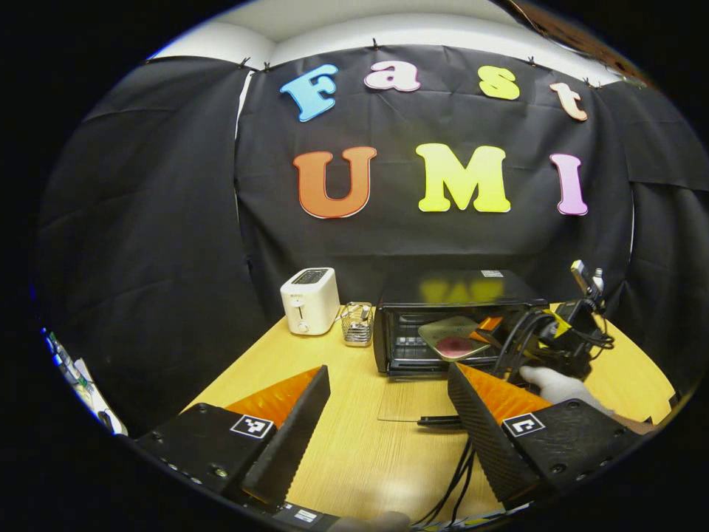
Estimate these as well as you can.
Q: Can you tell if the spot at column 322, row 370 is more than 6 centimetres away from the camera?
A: yes
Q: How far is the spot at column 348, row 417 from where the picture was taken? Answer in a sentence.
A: The camera is separated from the spot at column 348, row 417 by 32.9 centimetres.
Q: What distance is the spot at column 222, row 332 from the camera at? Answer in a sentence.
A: From the lens, the spot at column 222, row 332 is about 75.9 centimetres away.
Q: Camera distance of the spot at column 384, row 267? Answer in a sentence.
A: In this image, the depth of the spot at column 384, row 267 is roughly 77.5 centimetres.
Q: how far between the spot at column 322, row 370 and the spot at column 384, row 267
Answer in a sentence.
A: The direct distance between the spot at column 322, row 370 and the spot at column 384, row 267 works out to 65.3 centimetres.
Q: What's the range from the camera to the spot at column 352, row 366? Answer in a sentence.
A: The distance between the lens and the spot at column 352, row 366 is 46.9 centimetres.
